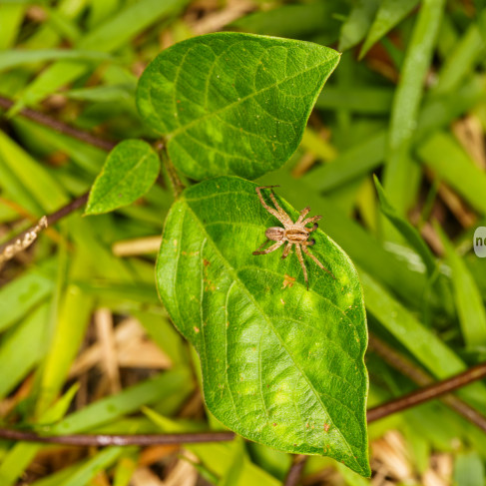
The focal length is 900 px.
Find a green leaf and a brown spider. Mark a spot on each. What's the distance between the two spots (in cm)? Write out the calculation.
Green leaf: pixel (266, 325), depth: about 17.0 cm
Brown spider: pixel (290, 234), depth: about 17.2 cm
Difference in the image plane: about 1.8 cm
Depth difference = 17.2 - 17.0 = 0.2 cm
Straight-line distance = sqrt(difference in the image plane^2 + depth difference^2) = sqrt(1.8^2 + 0.2^2) = 1.8 cm
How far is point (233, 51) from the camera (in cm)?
16.7
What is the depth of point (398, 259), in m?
0.239
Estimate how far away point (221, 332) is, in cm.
17.2
